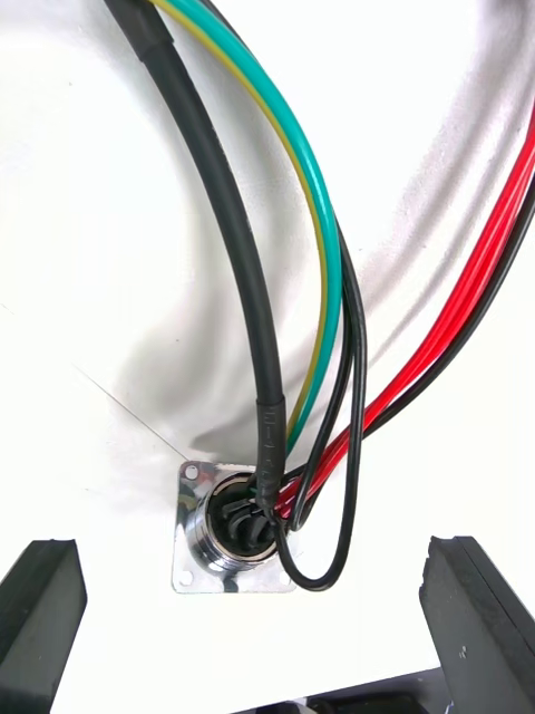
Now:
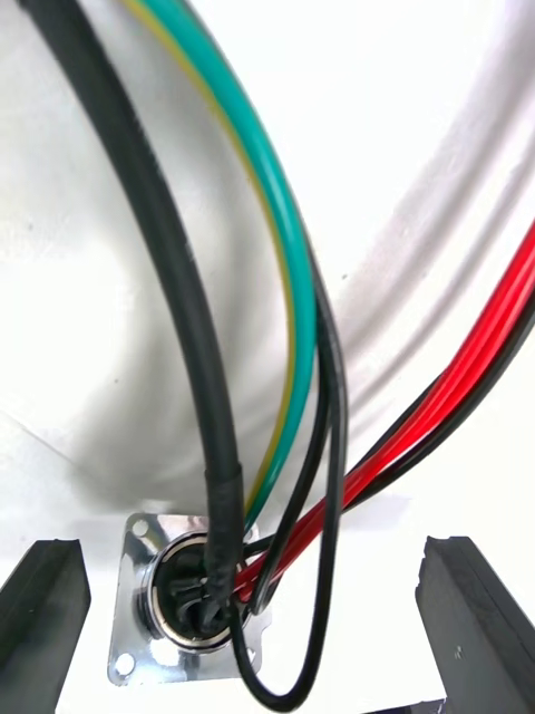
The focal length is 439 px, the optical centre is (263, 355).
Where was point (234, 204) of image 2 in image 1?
[274, 194]
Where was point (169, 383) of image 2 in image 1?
[220, 342]
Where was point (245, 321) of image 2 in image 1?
[282, 288]
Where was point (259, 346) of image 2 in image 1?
[292, 309]
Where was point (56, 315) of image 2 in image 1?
[132, 287]
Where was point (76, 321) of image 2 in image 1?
[148, 292]
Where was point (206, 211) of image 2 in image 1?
[253, 200]
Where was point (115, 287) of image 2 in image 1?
[180, 262]
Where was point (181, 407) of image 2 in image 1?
[228, 363]
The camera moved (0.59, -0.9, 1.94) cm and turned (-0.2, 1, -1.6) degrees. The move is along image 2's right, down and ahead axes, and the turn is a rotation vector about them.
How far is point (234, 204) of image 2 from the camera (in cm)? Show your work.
Match in image 1: (274, 194)
Lens distortion: small
Without the rotation = (274, 194) rotated by (0.2, -1, 1.6) degrees = (271, 193)
Parallax in x = 271 - 234 = 37 px
Pixels from centre = 271 - 263 = 8 px
Depth = (focal length * move right - pixels from centre * move ahead) / parallax = (439 * 0.59 - 8 * 1.94) / 37 = (259.01 - 15.52) / 37 = 243.49 / 37 = 6.6 cm
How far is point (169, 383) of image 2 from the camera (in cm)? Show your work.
Match in image 1: (220, 342)
Lens distortion: small
Without the rotation = (220, 342) rotated by (0.2, -1, 1.6) degrees = (213, 339)
Parallax in x = 213 - 169 = 44 px
Pixels from centre = 213 - 263 = -50 px
Depth = (focal length * move right - pixels from centre * move ahead) / parallax = (439 * 0.59 - (-50) * 1.94) / 44 = (259.01 - (-97)) / 44 = 356.01 / 44 = 8.1 cm
